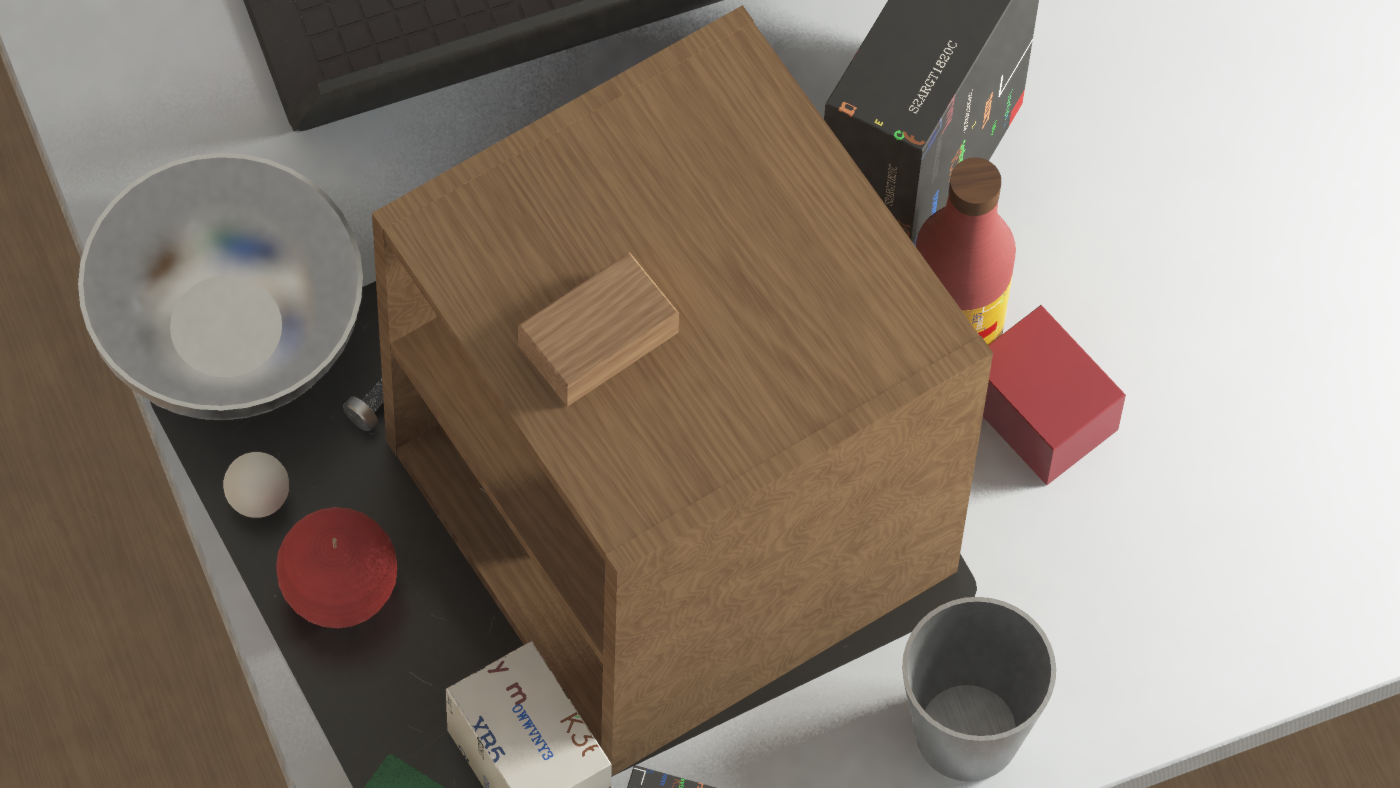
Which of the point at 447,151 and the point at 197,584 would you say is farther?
the point at 197,584

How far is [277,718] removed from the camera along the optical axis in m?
3.583

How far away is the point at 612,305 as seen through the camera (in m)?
3.312

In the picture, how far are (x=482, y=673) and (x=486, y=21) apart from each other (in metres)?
0.467

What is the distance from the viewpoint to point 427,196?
336.7 cm

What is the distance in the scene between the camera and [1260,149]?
3753mm

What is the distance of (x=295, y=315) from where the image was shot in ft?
12.085

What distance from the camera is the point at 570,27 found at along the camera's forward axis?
3.632m

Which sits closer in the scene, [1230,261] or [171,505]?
[1230,261]

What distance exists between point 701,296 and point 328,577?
0.344 metres

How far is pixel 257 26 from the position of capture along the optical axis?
12.332ft

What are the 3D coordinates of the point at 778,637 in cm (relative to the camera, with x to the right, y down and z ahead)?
(4.6, 14.4, 353.6)

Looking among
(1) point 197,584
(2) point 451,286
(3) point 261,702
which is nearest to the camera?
(2) point 451,286

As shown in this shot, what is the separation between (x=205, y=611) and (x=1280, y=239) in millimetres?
994

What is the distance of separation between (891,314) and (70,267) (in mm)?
1265

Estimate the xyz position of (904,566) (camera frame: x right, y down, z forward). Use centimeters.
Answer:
(12.2, 10.3, 356.3)

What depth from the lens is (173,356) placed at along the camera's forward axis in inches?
144.55
